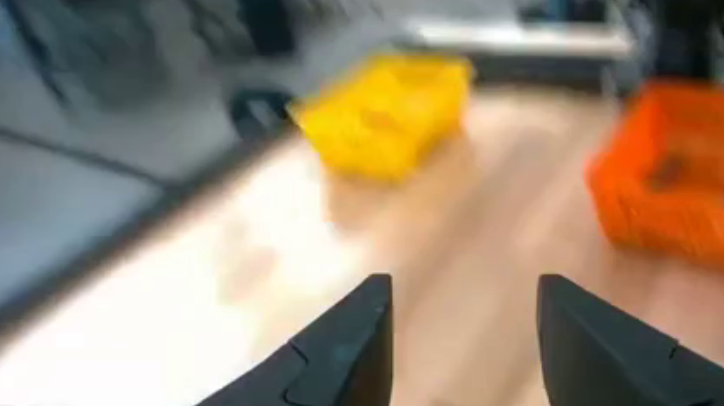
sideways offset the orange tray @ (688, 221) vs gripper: 15 cm right
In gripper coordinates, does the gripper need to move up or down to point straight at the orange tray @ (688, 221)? down
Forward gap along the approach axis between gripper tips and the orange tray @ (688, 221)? 22 cm
